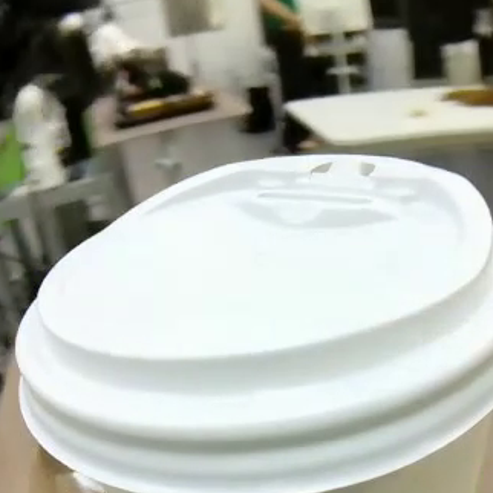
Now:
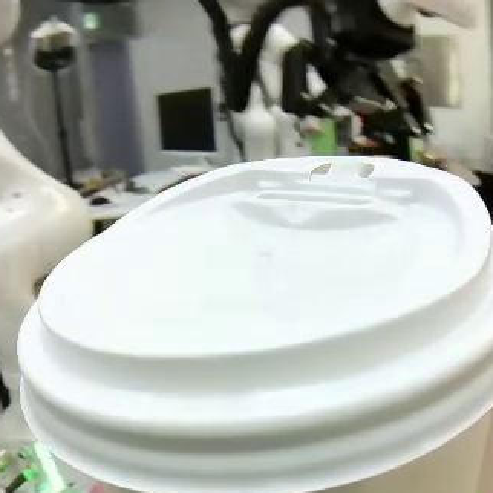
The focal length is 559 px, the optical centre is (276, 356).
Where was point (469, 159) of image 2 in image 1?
[241, 78]
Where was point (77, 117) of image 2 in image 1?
out of view
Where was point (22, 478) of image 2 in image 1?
out of view
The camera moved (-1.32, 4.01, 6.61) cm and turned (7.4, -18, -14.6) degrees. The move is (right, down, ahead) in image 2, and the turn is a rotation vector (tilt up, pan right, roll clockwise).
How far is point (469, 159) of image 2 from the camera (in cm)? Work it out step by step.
Same point in image 1: (241, 78)
Lens distortion: too large to triangulate
Depth by eye ≈ 523.5 cm
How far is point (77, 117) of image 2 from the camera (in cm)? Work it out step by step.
Same point in image 1: out of view, so can't triangulate
Depth by eye ≈ 426.6 cm
